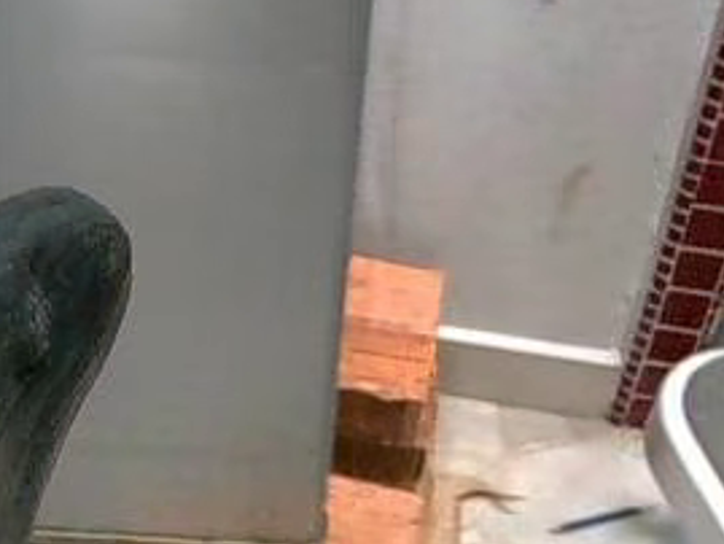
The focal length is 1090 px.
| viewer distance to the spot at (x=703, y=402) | 26 in. |
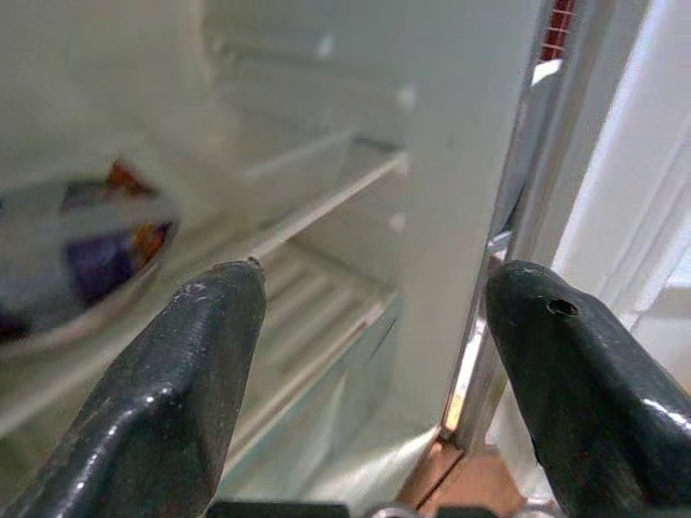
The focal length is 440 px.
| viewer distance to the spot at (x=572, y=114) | 11 in. |
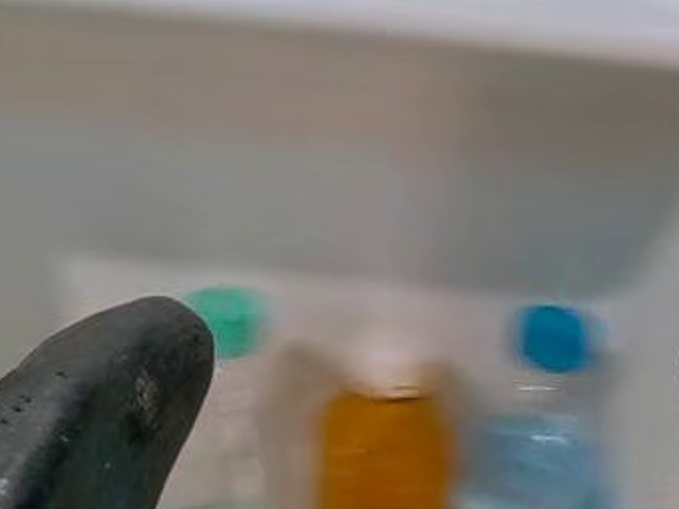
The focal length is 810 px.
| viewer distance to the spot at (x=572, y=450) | 11 in. |
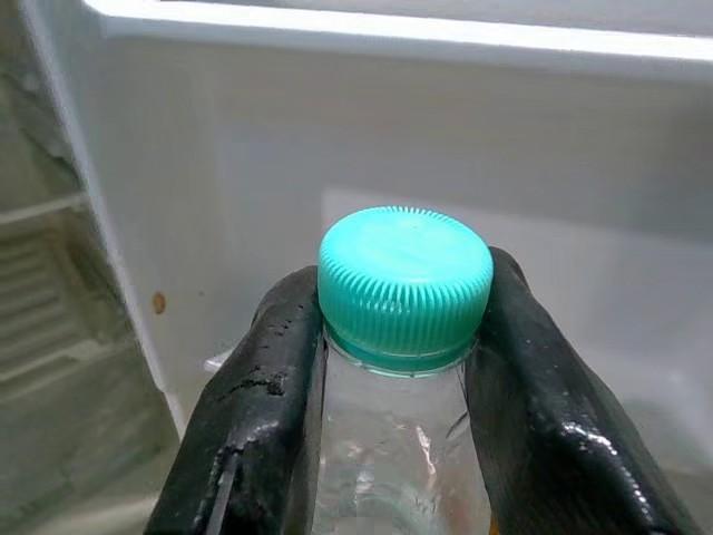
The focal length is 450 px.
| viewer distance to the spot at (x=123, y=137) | 8 in. |
